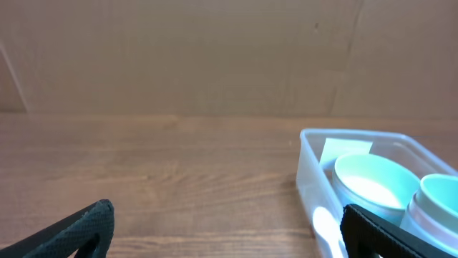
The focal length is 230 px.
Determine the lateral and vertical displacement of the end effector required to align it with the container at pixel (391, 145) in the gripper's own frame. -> right 269 millimetres; down 120 millimetres
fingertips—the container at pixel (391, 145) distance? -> 394 millimetres
